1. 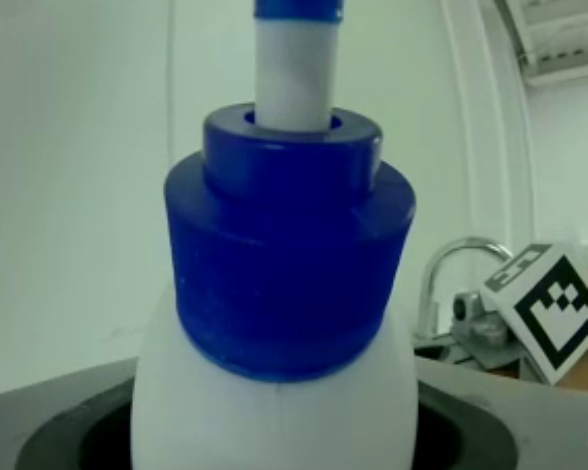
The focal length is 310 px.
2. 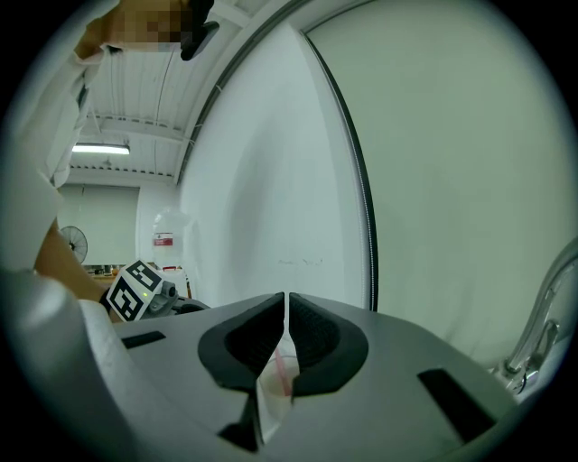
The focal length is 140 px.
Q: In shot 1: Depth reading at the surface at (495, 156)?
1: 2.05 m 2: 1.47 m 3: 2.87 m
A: 2
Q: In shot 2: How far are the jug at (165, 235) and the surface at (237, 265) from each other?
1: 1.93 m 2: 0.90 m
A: 2
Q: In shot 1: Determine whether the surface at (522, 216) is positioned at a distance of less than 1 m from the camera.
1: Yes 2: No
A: 2
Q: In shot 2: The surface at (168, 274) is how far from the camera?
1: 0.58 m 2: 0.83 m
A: 2
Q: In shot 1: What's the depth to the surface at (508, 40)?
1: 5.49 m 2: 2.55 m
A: 2
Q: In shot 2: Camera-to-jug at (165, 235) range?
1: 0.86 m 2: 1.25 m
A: 1
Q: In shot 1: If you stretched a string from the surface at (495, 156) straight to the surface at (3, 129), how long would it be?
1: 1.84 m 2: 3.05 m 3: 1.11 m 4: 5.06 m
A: 1
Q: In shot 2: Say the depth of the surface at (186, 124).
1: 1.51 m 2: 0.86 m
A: 1
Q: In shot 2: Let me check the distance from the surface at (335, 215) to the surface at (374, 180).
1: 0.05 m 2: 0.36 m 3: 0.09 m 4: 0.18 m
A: 4
